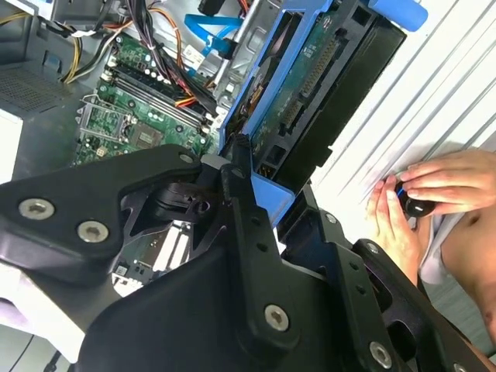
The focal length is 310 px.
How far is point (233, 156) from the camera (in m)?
0.133
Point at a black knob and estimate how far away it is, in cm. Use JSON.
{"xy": [415, 208], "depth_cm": 46.1}
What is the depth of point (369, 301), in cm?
8.0
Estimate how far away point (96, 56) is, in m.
0.409
